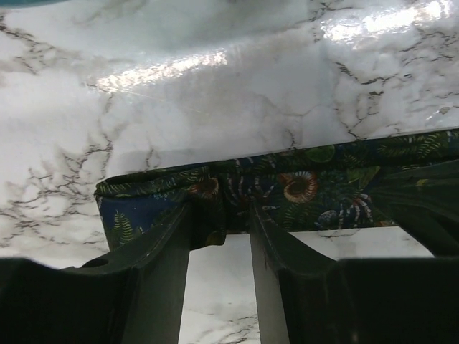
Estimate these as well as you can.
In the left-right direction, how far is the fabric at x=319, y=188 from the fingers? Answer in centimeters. 5.3 cm to the right
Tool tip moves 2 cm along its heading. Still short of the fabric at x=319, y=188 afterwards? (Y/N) N
